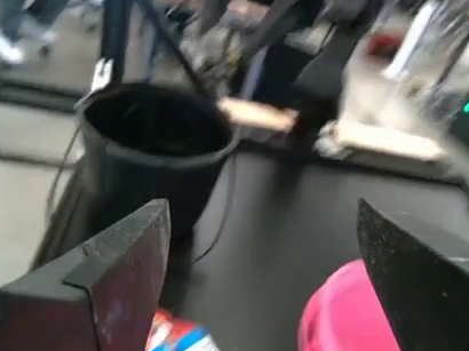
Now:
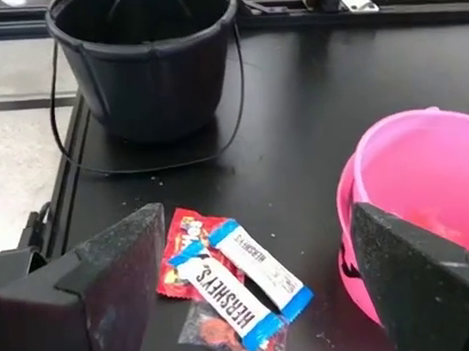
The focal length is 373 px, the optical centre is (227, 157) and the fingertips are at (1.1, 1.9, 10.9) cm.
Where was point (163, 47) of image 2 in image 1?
[173, 164]
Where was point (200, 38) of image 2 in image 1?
[205, 164]
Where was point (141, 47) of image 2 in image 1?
[155, 159]
